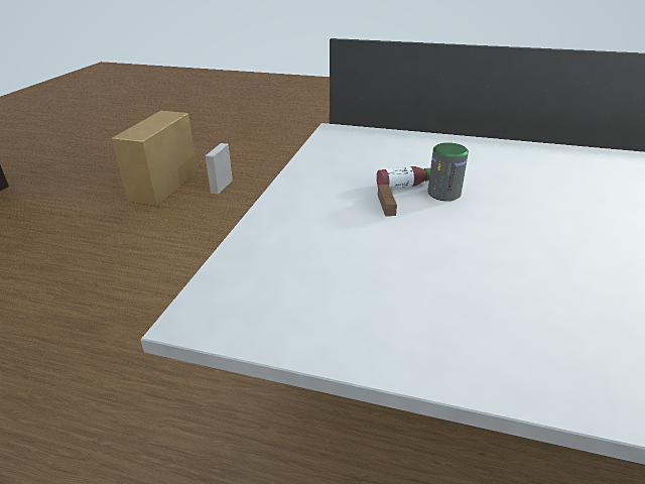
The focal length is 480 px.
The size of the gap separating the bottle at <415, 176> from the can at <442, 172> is 10 mm.
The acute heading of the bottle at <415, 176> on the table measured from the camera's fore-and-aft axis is 76°.
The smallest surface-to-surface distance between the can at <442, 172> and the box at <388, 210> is 91 mm.
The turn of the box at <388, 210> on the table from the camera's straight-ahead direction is 4°.
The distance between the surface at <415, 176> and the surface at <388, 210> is 146 mm.
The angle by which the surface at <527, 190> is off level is 0°.
